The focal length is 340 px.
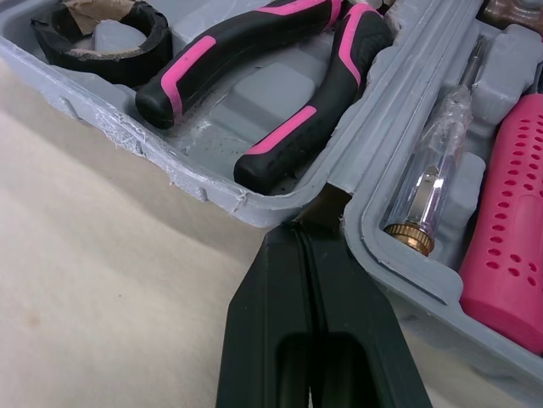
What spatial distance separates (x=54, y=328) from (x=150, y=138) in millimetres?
54

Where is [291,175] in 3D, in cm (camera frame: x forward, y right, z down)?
(9.7, 0.5, -0.9)

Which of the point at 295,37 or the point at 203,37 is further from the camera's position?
the point at 295,37

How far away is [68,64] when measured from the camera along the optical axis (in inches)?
3.93

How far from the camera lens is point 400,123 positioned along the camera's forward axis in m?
0.11

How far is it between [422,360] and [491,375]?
0.02 metres

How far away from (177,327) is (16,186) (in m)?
0.07

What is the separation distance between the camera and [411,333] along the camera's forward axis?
94 millimetres

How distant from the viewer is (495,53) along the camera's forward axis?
0.14 m

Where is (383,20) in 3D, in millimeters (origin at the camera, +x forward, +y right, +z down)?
(147, 50, -84)

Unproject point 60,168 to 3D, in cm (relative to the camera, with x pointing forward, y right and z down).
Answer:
(10.3, -6.7, -1.2)

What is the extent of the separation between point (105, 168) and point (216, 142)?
1.44 inches

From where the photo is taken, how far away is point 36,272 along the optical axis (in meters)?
0.09

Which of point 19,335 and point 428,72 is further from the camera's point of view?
point 428,72

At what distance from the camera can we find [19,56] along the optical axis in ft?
0.31

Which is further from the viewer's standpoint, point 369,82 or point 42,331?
point 369,82

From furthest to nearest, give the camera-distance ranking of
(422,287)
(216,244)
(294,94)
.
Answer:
1. (294,94)
2. (216,244)
3. (422,287)

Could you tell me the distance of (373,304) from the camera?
0.212 feet

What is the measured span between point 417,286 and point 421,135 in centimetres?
6.1

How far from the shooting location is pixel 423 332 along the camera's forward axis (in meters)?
0.09

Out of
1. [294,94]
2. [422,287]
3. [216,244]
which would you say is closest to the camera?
[422,287]

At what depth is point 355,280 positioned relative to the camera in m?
0.07

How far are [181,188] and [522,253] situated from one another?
99mm
